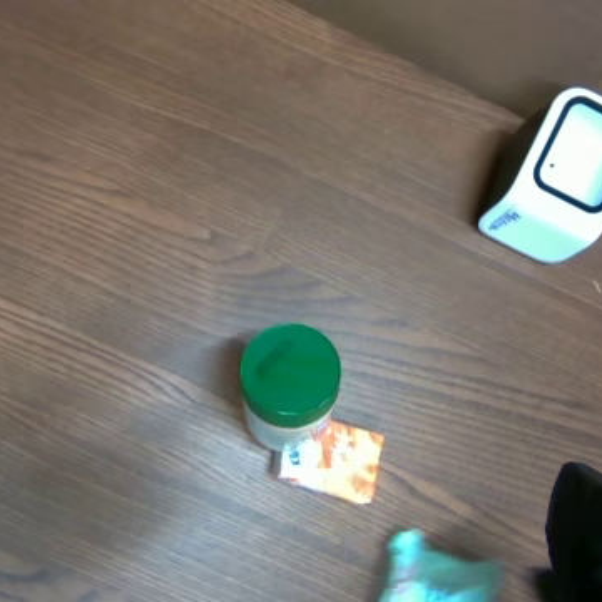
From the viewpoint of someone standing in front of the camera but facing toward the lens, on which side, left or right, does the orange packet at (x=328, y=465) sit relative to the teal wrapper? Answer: Right
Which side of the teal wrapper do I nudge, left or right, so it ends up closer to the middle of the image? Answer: Right
